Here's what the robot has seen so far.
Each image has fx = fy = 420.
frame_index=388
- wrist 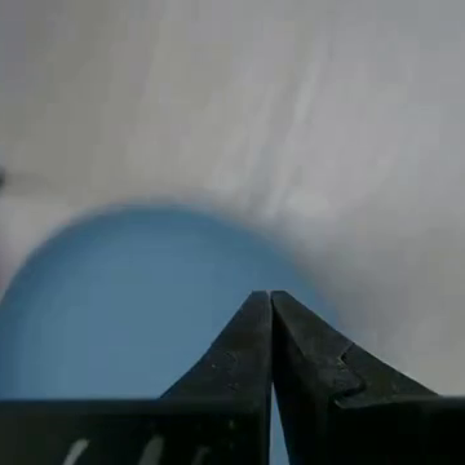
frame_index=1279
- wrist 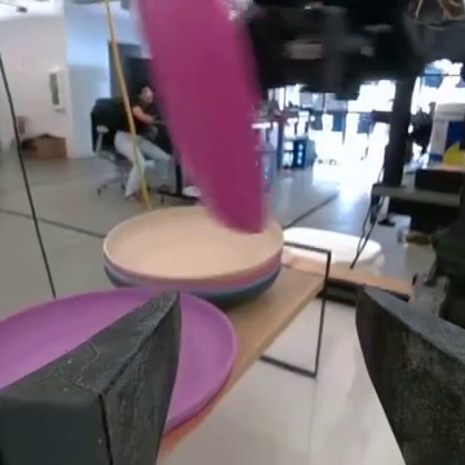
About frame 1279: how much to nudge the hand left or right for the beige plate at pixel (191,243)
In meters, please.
left 0.065 m
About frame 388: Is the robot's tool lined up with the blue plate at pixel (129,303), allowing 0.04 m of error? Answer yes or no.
no
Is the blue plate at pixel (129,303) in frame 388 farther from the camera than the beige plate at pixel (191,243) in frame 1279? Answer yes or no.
no
